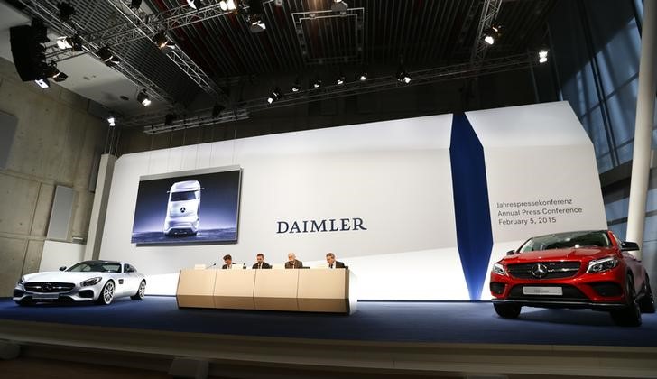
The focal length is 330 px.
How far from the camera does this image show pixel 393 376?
2.49 m

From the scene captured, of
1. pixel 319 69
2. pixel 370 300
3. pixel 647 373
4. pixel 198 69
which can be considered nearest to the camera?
pixel 647 373

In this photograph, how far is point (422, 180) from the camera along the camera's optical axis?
8078 millimetres

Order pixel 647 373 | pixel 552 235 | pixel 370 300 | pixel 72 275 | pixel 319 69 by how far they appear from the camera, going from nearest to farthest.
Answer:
pixel 647 373 → pixel 552 235 → pixel 72 275 → pixel 370 300 → pixel 319 69

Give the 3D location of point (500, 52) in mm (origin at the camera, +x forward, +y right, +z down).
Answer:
(10812, 5608, -4460)

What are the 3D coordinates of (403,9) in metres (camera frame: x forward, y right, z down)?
(8.96, 2.04, -4.87)

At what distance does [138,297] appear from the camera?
7.76 m

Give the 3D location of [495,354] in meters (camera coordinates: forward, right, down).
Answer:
(2.47, 1.24, 1.23)

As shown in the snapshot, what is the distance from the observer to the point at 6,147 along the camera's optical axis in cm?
930

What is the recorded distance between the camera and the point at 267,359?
267 cm

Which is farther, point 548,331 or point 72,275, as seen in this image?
point 72,275

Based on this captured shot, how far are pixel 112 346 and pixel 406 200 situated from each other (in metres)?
6.42

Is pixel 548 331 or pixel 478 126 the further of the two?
pixel 478 126

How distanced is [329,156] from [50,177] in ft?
29.7

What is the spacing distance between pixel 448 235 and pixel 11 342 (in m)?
7.32

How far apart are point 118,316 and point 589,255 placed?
5760mm

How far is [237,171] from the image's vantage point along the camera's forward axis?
962 centimetres

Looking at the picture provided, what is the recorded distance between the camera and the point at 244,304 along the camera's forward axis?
18.2 feet

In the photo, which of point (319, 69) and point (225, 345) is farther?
point (319, 69)

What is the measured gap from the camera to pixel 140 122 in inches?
487

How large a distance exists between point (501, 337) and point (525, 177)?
223 inches

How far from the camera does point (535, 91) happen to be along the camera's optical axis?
1018 centimetres

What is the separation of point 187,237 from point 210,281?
4.41m
